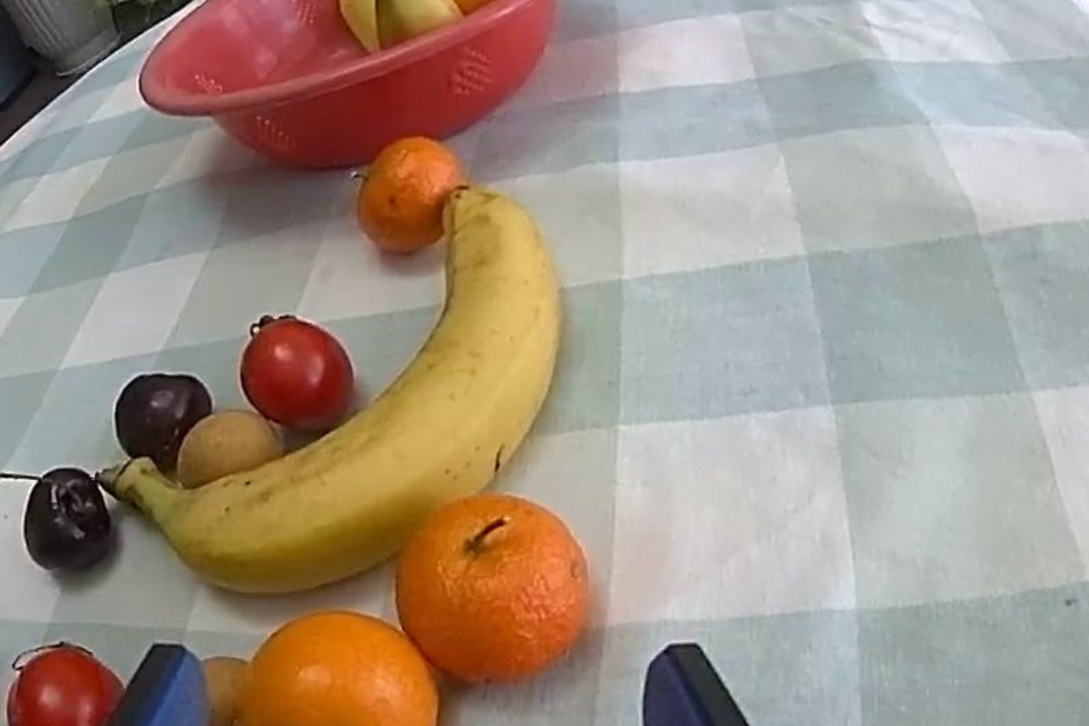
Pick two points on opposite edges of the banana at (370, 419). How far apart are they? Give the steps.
Real size ~ 11.7 cm
Opposite edges: (189, 567), (553, 271)
Size in pixels = sqrt((553 - 189)**2 + (567 - 271)**2) = 469 px
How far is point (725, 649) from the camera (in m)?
0.157
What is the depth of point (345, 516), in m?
0.183
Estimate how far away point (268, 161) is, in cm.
34.5
